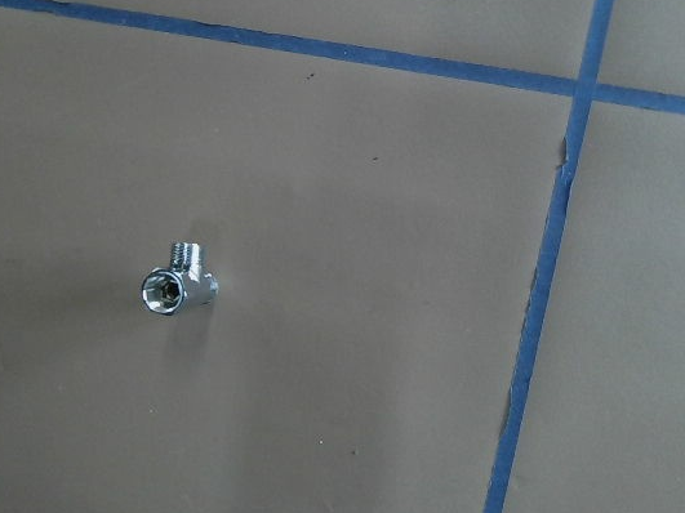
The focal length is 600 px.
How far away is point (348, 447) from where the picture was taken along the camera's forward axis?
0.36 m

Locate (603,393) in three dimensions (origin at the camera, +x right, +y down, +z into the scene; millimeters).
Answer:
(148, 78, 342)

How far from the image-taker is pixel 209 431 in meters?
0.37

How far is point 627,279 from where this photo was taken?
1.114 ft

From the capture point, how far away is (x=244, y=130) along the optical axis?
369 mm

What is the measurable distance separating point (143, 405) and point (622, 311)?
0.966 ft

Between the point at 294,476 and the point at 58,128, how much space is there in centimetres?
26.9

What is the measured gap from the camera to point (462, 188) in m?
0.35

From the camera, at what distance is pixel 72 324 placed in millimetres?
386

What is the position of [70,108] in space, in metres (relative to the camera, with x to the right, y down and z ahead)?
(-0.177, -0.096, 0.385)

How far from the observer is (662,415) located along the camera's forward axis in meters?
0.34

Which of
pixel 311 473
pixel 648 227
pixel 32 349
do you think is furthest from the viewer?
pixel 32 349

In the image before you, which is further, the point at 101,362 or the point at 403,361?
the point at 101,362

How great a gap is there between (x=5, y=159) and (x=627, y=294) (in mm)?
397

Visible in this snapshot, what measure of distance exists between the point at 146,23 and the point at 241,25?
0.207 ft

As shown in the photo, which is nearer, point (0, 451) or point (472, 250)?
point (472, 250)

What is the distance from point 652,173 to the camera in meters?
0.34

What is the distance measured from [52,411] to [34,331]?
53 mm

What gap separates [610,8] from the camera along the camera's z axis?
0.34 metres

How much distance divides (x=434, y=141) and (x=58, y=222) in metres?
0.25

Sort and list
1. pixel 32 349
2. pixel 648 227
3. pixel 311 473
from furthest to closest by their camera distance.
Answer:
pixel 32 349 > pixel 311 473 > pixel 648 227

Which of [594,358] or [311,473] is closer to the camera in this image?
[594,358]

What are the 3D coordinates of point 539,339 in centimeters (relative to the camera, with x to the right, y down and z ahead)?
(11.4, 4.8, 34.6)
